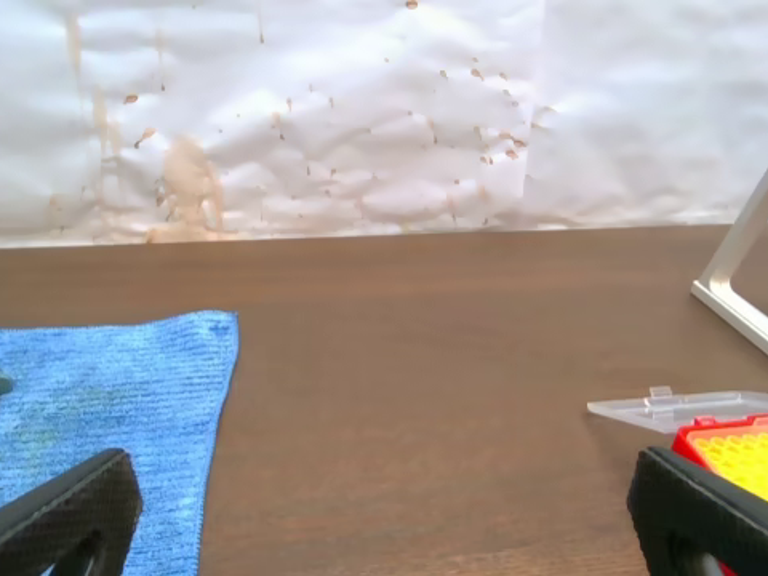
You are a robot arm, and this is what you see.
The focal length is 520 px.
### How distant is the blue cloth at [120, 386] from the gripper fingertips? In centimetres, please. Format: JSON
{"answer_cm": 34.1}

